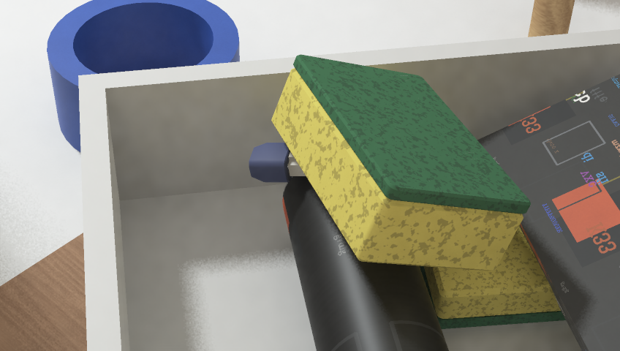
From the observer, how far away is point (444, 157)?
0.45 m

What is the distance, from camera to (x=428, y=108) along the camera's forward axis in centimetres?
49.3

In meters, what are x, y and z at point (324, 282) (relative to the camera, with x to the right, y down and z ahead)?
(0.006, 0.045, 0.464)

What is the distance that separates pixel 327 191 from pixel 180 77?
113 millimetres

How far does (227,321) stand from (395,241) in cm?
11.2

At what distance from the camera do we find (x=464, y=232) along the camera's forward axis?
0.44 metres

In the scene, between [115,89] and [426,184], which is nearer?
[426,184]

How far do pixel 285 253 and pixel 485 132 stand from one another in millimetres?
128

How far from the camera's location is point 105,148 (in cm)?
48.4

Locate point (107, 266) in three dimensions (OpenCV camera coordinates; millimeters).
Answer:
(-80, 36, 429)

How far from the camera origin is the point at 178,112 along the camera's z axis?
53.4 cm

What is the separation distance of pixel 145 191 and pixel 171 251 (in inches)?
1.66

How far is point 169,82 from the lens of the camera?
0.52m

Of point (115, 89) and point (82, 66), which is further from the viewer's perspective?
point (82, 66)

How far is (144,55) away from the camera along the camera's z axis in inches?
25.52

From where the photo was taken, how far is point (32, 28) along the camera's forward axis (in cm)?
68.7
